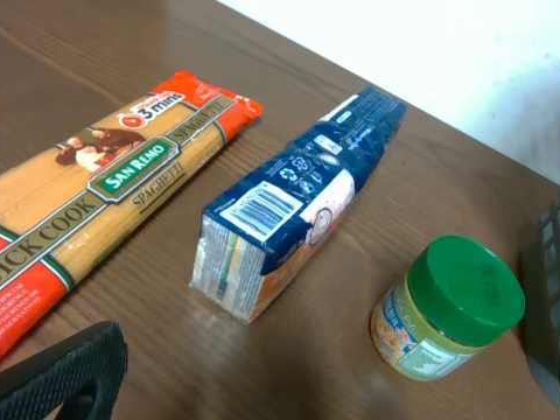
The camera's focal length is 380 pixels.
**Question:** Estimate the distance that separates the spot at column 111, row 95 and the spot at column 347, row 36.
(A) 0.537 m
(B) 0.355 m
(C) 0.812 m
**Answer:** B

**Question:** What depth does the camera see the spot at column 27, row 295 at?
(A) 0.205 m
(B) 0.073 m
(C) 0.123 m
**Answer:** A

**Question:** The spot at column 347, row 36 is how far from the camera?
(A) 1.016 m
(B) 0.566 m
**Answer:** B

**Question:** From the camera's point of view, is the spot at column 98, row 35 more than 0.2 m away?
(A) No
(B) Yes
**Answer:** B

